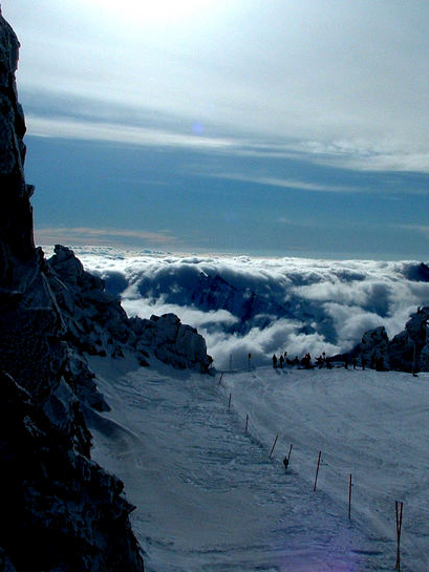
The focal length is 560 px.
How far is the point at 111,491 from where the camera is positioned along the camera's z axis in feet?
33.9

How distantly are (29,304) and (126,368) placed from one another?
37731mm

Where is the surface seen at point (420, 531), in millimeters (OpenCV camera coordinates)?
(6490, 7700, 17908)

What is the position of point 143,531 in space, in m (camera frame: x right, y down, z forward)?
(-1.94, 6.72, 16.11)

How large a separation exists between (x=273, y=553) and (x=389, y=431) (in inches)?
740

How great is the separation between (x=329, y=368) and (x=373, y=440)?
2912 centimetres

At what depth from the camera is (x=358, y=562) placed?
15.4m

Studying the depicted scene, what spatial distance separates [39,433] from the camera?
8766 mm

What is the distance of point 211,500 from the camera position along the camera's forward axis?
20246 millimetres

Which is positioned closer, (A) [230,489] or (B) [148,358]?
(A) [230,489]

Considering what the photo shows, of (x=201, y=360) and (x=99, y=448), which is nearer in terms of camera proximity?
(x=99, y=448)

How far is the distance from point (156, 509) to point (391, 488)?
9521 mm

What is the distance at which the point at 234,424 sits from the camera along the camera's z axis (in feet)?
113

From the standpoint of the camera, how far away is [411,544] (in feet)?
55.6

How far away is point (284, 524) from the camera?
17926 millimetres

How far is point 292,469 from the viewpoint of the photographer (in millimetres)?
24280

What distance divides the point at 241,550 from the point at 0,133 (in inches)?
486

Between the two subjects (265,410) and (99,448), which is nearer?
(99,448)

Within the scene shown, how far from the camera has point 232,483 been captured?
876 inches

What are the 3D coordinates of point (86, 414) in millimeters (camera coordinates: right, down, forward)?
(-6081, 6065, 27708)

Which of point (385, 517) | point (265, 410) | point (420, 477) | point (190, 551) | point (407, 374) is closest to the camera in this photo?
point (190, 551)

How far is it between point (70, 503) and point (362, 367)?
180 ft

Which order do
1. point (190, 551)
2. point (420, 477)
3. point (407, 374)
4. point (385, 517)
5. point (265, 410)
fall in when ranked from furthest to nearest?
point (407, 374) > point (265, 410) > point (420, 477) > point (385, 517) > point (190, 551)
